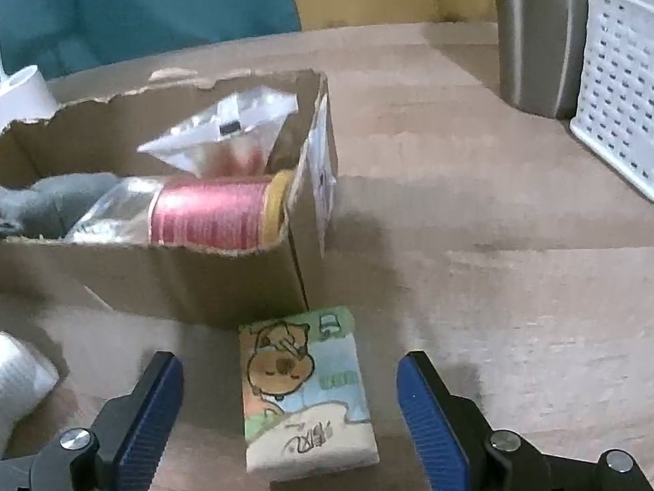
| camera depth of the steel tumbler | 20.2 cm |
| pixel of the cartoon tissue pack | x=306, y=394 |
